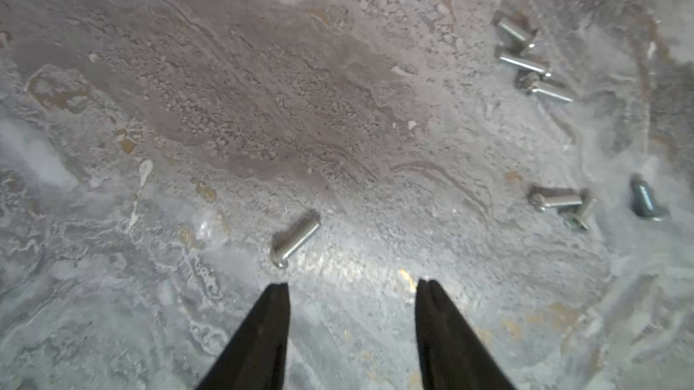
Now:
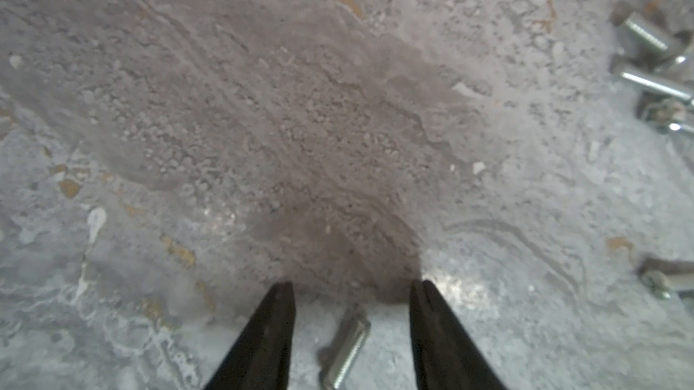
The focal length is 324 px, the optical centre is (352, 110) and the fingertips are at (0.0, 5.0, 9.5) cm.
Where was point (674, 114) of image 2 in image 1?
[533, 82]
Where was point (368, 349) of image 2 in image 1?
[341, 260]
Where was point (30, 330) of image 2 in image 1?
[94, 254]
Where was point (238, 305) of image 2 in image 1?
[247, 230]
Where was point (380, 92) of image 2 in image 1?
[342, 73]
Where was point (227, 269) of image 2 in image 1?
[239, 202]
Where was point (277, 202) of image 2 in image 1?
[273, 152]
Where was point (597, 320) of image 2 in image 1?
[502, 233]
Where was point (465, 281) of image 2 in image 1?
[407, 207]
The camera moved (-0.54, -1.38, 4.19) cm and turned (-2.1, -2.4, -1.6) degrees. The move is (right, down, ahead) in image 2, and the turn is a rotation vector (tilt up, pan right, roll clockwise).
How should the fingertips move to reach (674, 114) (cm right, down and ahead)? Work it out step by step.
In image 1: (533, 82)
Lens distortion: small
Without the rotation = (533, 82) rotated by (2.1, 2.4, 1.6) degrees = (553, 75)
Disparity in x = 553 − 674 = -121 px
Pixels from centre = 553 − 352 = 201 px
Depth = (focal length × move right − pixels from centre × move ahead) / disparity = (324 × (-0.54) − 201 × 4.19) / (-121) = (-174.96 − 842.19) / (-121) = -1017.15 / (-121) = 8.4 cm
Right of the camera = (x − centre x) × depth / focal length = (674 − 352) × 8.4 / 324 = 8.3 cm
Down from the camera = (y − centre y) × depth / focal length = (114 − 110) × 8.4 / 324 = 0.1 cm
From the fingertips = (right, down, depth) − fingertips = (8.3, 0.1, 8.4) − (0.0, 5.0, 9.5) = (8.3, -4.9, -1.1) cm
Would the fingertips close on that exact spot? no
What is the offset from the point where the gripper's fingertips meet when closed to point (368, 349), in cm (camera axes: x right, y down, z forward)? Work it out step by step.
In image 1: (341, 260)
Lens distortion: small
Without the rotation = (341, 260) rotated by (2.1, 2.4, 1.6) degrees = (351, 246)
Disparity in y = 246 − 349 = -103 px
Pixels from centre = 246 − 110 = 136 px
Depth = (focal length × move down − pixels from centre × move ahead) / disparity = (324 × (-1.38) − 136 × 4.19) / (-103) = (-447.12 − 569.84) / (-103) = -1016.96 / (-103) = 9.9 cm
Right of the camera ≈ 0.5 cm
Down from the camera ≈ 6.9 cm
From the fingertips = (right, down, depth) − fingertips = (0.5, 6.9, 9.9) − (0.0, 5.0, 9.5) = (0.5, 1.9, 0.4) cm
Would the fingertips close on that exact spot? maybe
